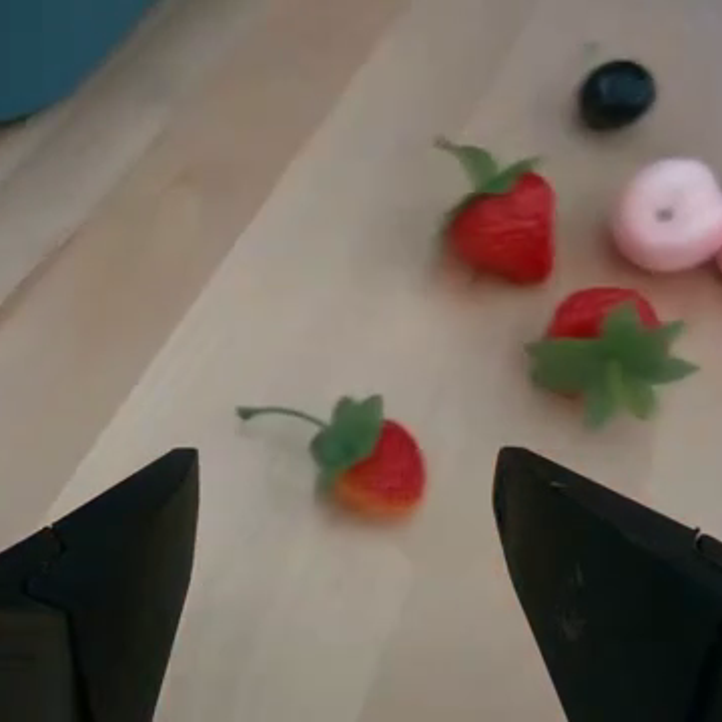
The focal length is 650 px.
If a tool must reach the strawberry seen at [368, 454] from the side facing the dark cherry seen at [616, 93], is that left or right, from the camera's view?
right
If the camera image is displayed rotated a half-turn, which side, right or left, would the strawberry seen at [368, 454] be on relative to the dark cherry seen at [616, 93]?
right
